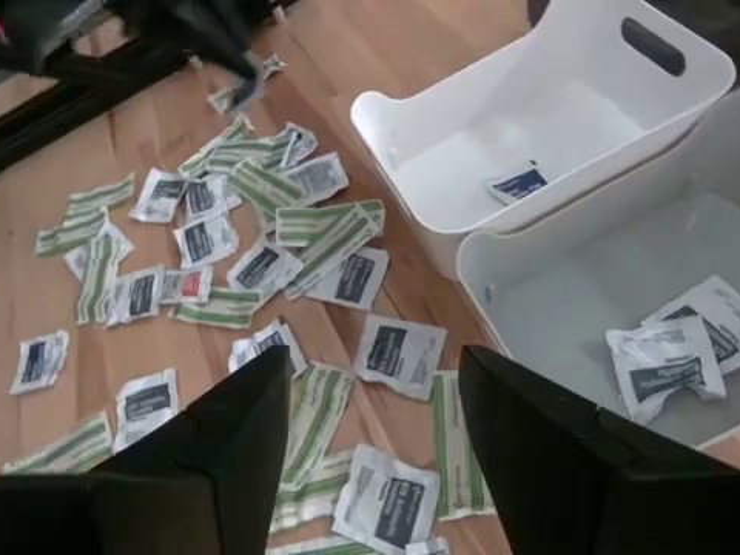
Question: Depth to pixel (53, 307), please.
Answer: About 0.429 m.

Question: Depth to pixel (739, 218), please.
Answer: About 0.324 m.

Question: Depth to pixel (253, 418), please.
Answer: About 0.073 m.

